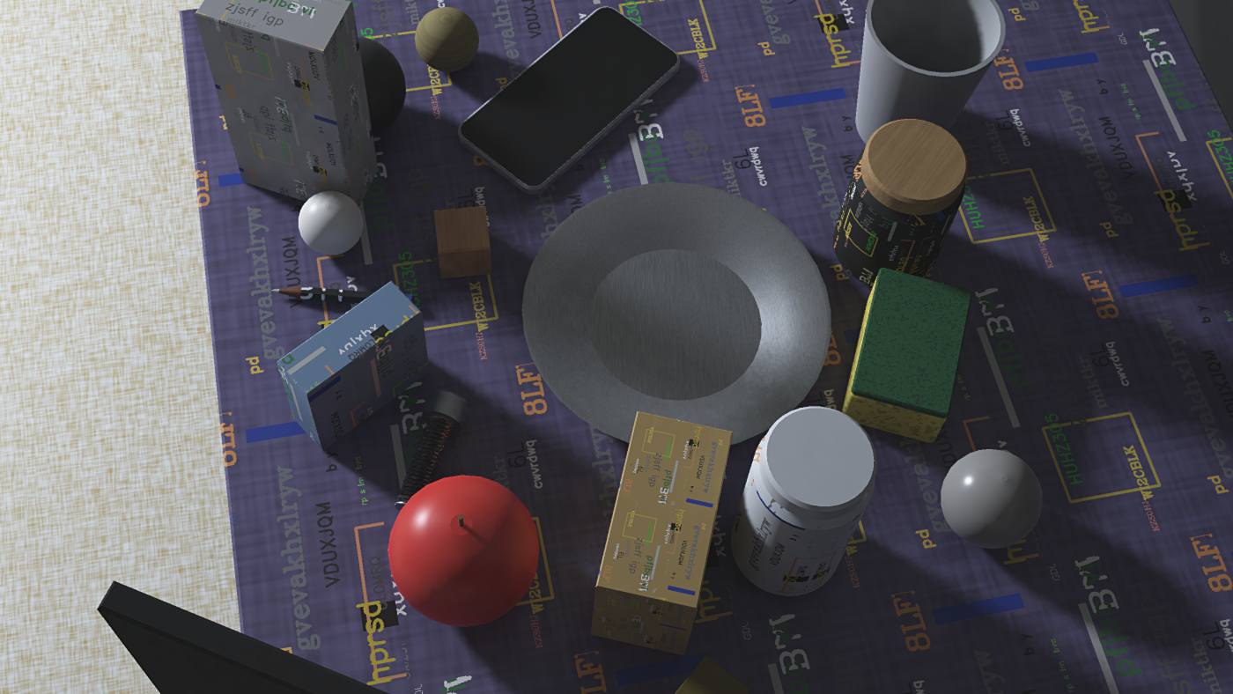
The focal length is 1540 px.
> Estimate the camera's range to the box at pixel [291, 93]. No need to be exact.
Around 887 mm.
> Please tell me the depth of the jar at pixel [900, 200] as seen from the camera. No need to be exact.
Around 894 mm.
> Taking 700 mm as the threshold, is the spot at [919, 327] beyond it from the camera? (Y/N)
Y.
